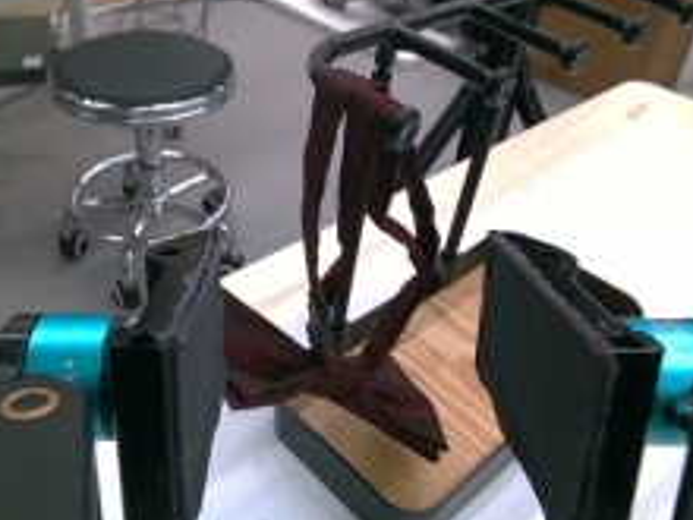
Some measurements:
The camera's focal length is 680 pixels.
**farther from camera: the black metal rack near (502, 26) than the spot at (669, 367)? (Y/N)**
Y

**Give me the depth of the spot at (631, 77). Use a full sentence.**
Looking through the camera, the spot at (631, 77) is about 2.04 m away.

**is the spot at (411, 67) behind the spot at (4, 178) depth-wise
(Y/N)**
Y

**Q: distance between the spot at (669, 367) and the black metal rack near (502, 26)? Use a full sentence.**
Taking depth into account, the spot at (669, 367) and the black metal rack near (502, 26) are 0.21 m apart.

**Need depth of the spot at (590, 11) from the camera. Use a full sentence.**
In camera coordinates, the spot at (590, 11) has a depth of 0.29 m.

**What is the depth value of the spot at (23, 209)? Use a full sentence.**
The spot at (23, 209) sits 1.45 m from the camera.

